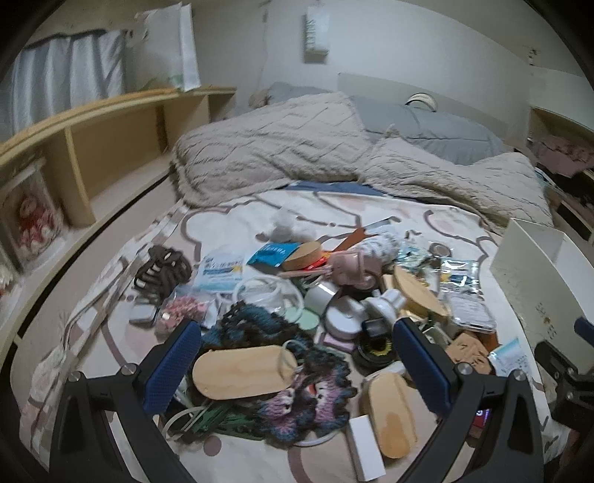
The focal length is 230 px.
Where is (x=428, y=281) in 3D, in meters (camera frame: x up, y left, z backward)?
(-0.041, -0.209, -0.313)

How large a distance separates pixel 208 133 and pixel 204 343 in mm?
586

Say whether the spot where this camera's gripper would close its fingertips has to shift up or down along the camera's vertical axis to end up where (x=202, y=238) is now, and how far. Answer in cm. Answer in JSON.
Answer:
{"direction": "up", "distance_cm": 6.4}

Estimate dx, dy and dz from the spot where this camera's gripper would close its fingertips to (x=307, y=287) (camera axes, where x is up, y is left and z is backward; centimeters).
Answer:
(-0.3, -1.5, -13.7)

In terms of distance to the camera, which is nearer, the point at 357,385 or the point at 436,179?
the point at 357,385

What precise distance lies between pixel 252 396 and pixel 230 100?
4.516ft

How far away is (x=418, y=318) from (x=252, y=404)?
0.20m

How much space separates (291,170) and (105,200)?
563 millimetres

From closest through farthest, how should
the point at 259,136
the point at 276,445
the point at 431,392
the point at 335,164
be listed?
1. the point at 431,392
2. the point at 276,445
3. the point at 259,136
4. the point at 335,164

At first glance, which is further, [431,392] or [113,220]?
[113,220]

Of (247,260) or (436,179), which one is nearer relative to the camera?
(247,260)

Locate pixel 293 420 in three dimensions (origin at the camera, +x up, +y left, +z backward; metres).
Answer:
(-0.144, 0.001, -0.162)

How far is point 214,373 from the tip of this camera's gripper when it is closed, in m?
0.10

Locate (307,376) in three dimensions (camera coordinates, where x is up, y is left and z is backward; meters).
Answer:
(-0.103, -0.010, -0.174)

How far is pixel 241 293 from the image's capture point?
0.26m

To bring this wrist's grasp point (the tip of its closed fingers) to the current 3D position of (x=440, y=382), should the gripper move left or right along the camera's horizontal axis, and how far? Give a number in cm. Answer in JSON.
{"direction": "right", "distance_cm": 5.3}

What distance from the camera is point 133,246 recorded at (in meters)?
0.32

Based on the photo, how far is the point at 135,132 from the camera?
0.67m

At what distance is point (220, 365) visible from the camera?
6.55 inches

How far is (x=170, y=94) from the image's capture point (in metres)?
0.54

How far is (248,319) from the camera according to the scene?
203 millimetres

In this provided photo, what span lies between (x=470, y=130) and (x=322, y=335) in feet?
3.61

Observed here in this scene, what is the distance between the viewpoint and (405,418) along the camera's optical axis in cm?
14.4

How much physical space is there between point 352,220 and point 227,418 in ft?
1.34

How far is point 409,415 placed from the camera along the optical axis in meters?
0.15

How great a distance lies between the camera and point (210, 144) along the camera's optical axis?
0.51 meters

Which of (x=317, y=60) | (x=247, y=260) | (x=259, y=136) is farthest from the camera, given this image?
(x=317, y=60)
